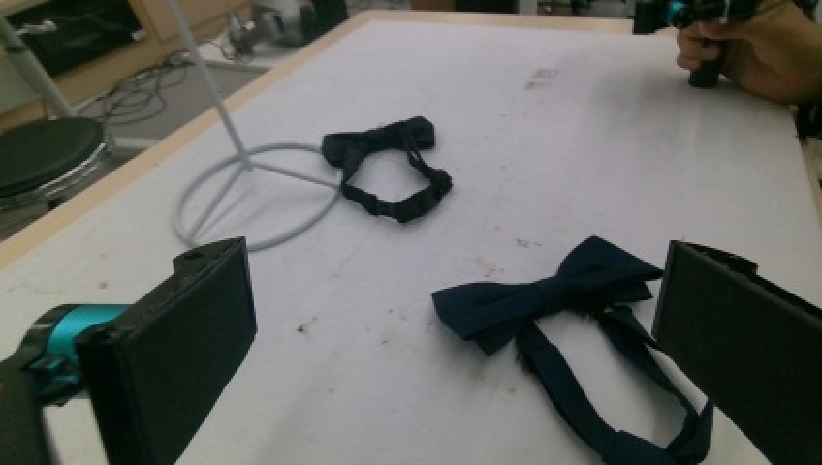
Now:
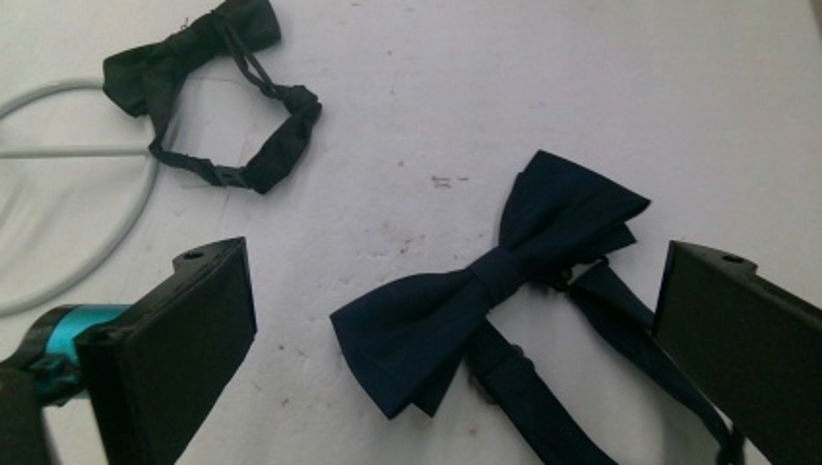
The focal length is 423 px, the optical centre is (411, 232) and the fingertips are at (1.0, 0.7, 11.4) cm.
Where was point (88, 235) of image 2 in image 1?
[282, 223]
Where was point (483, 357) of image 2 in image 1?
[530, 342]
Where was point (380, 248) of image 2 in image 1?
[472, 271]
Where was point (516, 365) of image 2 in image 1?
[552, 354]
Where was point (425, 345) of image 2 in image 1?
[494, 312]
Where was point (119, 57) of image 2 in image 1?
[334, 134]
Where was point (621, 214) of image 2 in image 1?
[643, 273]
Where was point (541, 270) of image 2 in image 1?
[583, 296]
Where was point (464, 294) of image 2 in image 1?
[525, 294]
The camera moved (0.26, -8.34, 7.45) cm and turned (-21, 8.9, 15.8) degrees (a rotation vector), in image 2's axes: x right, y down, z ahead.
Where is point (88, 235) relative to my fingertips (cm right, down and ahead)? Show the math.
In image 1: (282, 223)
Lens distortion: small
Without the rotation = (282, 223) rotated by (21, -8.9, -15.8) degrees = (175, 107)
Disparity in y = 107 − 235 = -128 px
Pixels from centre = 107 − 232 = -125 px
Depth = (focal length × move down − pixels from centre × move ahead) / disparity = (423 × (-8.34) − (-125) × 7.45) / (-128) = (-3527.82 − (-931.25)) / (-128) = -2596.57 / (-128) = 20.3 cm
Right of the camera ≈ -15.7 cm
Down from the camera ≈ 0.1 cm
From the fingertips = (right, down, depth) − fingertips = (-15.7, 0.1, 20.3) − (1.0, 0.7, 11.4) = (-16.7, -0.6, 8.9) cm
Is that point where the fingertips would close? no
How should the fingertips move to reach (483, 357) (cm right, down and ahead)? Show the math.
In image 1: (530, 342)
Lens distortion: small
Without the rotation = (530, 342) rotated by (21, -8.9, -15.8) degrees = (464, 159)
Disparity in y = 159 − 357 = -198 px
Pixels from centre = 159 − 232 = -73 px
Depth = (focal length × move down − pixels from centre × move ahead) / disparity = (423 × (-8.34) − (-73) × 7.45) / (-198) = (-3527.82 − (-543.85)) / (-198) = -2983.97 / (-198) = 15.1 cm
Right of the camera = (x − centre x) × depth / focal length = (483 − 411) × 15.1 / 423 = 2.6 cm
Down from the camera = (y − centre y) × depth / focal length = (357 − 232) × 15.1 / 423 = 4.5 cm
From the fingertips = (right, down, depth) − fingertips = (2.6, 4.5, 15.1) − (1.0, 0.7, 11.4) = (1.6, 3.8, 3.7) cm
Is that point where the fingertips would close? no
